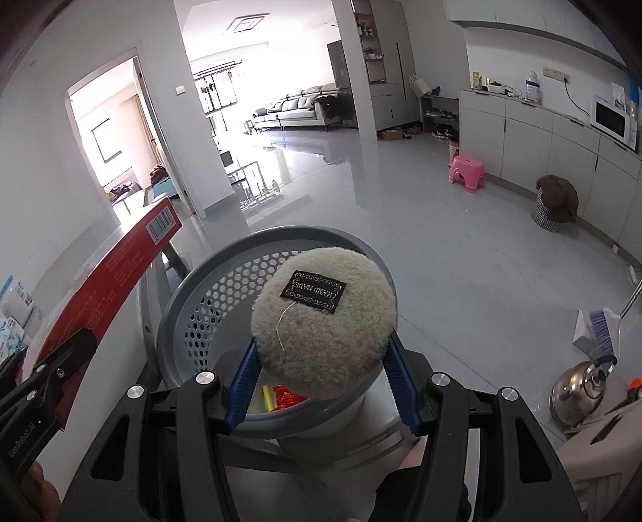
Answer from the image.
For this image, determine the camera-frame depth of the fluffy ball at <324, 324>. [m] About 0.10m
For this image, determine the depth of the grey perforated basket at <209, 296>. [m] About 0.33m
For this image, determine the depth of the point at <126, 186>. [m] About 3.17m
